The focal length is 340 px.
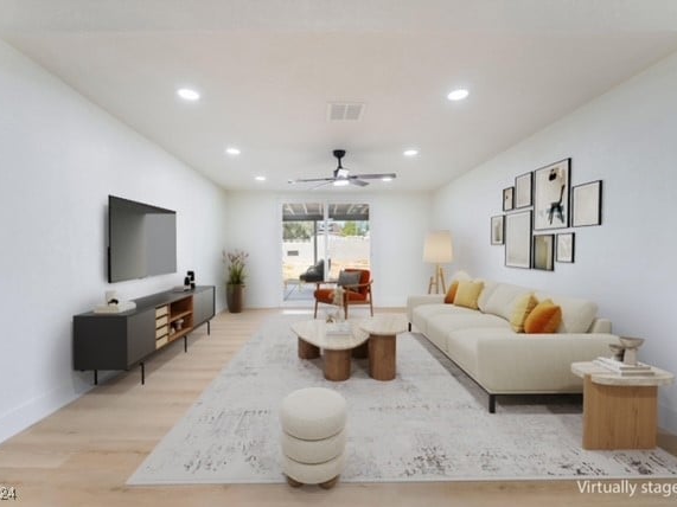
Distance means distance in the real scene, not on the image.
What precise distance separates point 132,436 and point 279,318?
3.98 m

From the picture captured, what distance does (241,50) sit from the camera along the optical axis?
2.18 m

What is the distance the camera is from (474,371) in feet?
9.19

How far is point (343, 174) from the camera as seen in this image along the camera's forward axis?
4.24 meters

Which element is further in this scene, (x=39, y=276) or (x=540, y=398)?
(x=540, y=398)

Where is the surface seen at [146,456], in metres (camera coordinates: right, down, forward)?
(-1.17, 1.23, 2.04)

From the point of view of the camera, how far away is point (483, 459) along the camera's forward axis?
2065 millimetres

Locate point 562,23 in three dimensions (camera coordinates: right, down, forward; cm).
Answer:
(106, -110, 168)

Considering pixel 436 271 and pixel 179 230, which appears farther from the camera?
pixel 436 271

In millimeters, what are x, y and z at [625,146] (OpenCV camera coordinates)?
(2269, -851, 2811)

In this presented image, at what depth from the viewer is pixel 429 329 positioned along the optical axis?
13.5 ft

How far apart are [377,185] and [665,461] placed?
552cm

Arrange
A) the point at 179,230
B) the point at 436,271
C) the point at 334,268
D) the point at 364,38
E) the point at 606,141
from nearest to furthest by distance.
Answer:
1. the point at 364,38
2. the point at 606,141
3. the point at 179,230
4. the point at 436,271
5. the point at 334,268

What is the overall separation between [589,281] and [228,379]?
11.4ft

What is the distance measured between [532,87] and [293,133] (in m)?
2.24

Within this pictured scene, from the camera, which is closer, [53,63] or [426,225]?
[53,63]

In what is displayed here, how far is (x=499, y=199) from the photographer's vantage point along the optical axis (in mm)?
4770

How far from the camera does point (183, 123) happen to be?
3457 millimetres

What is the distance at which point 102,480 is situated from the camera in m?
1.82

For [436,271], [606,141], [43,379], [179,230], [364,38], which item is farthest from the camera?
[436,271]

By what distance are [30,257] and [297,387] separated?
2286 millimetres

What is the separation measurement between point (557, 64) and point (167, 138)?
3.79 meters

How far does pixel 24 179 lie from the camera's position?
232 cm
